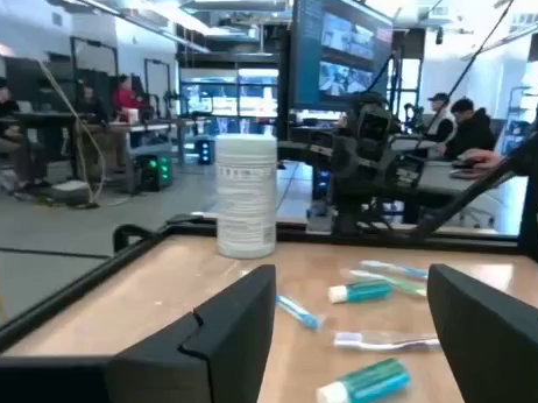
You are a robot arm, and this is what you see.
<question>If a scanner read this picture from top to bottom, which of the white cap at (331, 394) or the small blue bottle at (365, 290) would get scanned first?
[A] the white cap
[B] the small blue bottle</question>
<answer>[B] the small blue bottle</answer>
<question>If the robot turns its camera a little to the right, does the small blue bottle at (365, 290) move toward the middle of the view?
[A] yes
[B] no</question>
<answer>[A] yes</answer>
